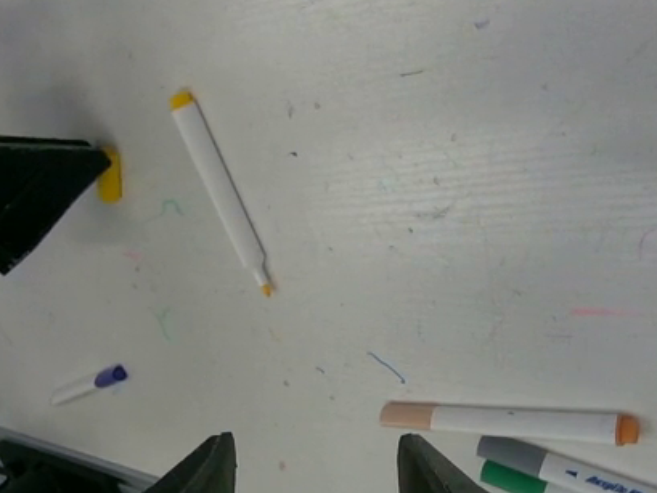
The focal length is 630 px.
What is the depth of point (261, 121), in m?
0.299
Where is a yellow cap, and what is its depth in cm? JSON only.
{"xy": [110, 182], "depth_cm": 37.9}
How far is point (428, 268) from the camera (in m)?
0.285
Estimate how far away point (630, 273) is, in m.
0.236
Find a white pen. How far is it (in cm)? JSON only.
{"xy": [188, 118], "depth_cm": 31.5}
